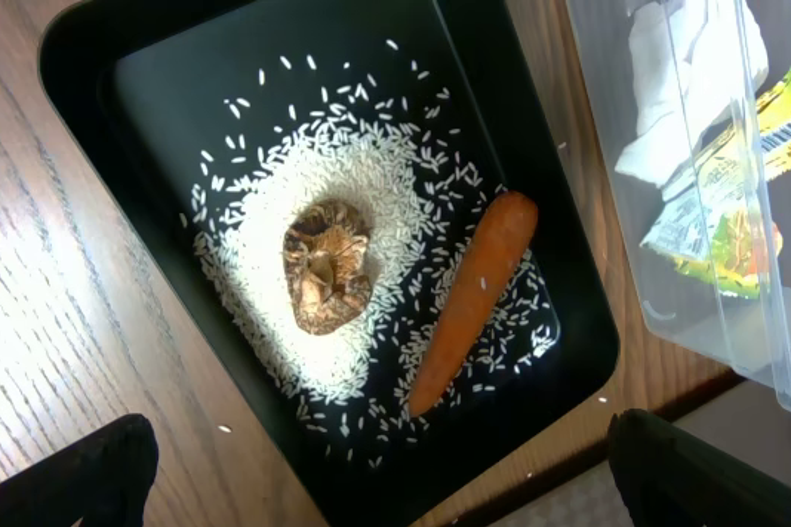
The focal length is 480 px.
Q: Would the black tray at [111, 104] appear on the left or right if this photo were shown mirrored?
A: right
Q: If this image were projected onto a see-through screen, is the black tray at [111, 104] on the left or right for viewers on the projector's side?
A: left
